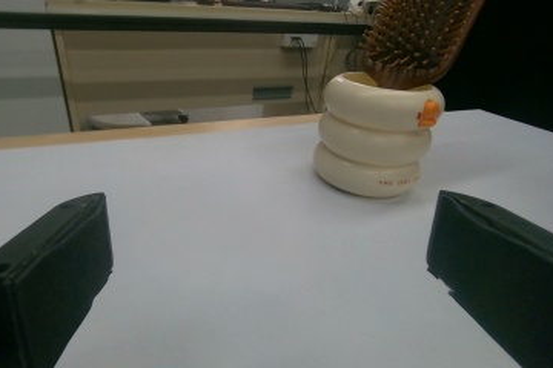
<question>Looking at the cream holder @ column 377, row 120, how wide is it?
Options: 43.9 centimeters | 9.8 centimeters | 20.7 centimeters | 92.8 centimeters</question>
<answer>9.8 centimeters</answer>
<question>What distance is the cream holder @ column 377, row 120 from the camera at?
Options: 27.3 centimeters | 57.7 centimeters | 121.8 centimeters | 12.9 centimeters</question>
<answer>27.3 centimeters</answer>
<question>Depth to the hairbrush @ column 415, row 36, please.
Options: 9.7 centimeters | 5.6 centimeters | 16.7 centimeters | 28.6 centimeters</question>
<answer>28.6 centimeters</answer>
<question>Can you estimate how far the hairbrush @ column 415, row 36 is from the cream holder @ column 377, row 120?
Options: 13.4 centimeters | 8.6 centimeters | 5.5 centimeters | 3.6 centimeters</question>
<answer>8.6 centimeters</answer>
